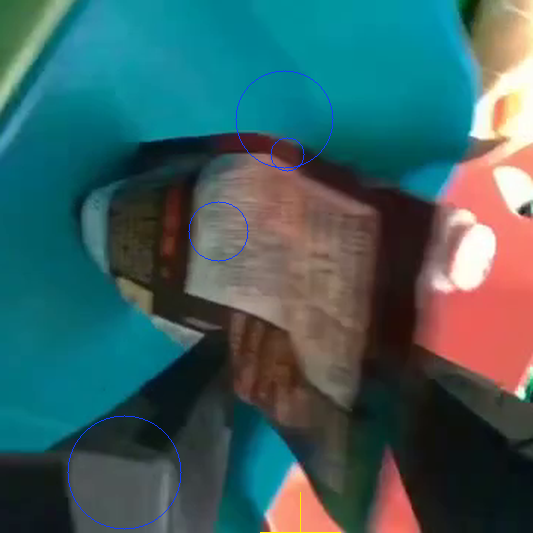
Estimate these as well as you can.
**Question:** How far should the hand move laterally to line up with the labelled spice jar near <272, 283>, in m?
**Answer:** 0.008 meters left

